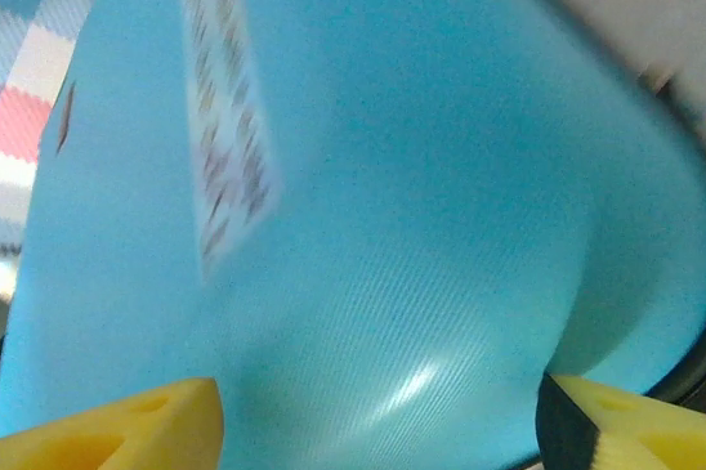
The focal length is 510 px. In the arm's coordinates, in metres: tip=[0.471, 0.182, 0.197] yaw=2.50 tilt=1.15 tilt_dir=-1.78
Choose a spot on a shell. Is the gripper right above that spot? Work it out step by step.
Shell: pixel (391, 225)
Going straight down, the gripper lands at: (390, 405)
Offset right in the picture ≈ 0.010 m
Offset up in the picture ≈ 0.030 m
Picture right, in the arm's axes = (cos(yaw), sin(yaw)) = (cos(2.50), sin(2.50)) = (-0.801, 0.598)
Picture up, in the arm's axes = (-sin(yaw), cos(yaw)) = (-0.598, -0.801)
Move = offset right × picture right + offset up × picture up = 0.010 × (-0.801, 0.598) + 0.030 × (-0.598, -0.801) = (-0.026, -0.018) m
New position = tip + move = (0.471, 0.182) + (-0.026, -0.018) = (0.445, 0.164) m
Length of the move = √((-0.026)² + (-0.018)²) = 0.032 m
Lined up (within 0.02 m)? 0.032 ≥ 0.02, so no
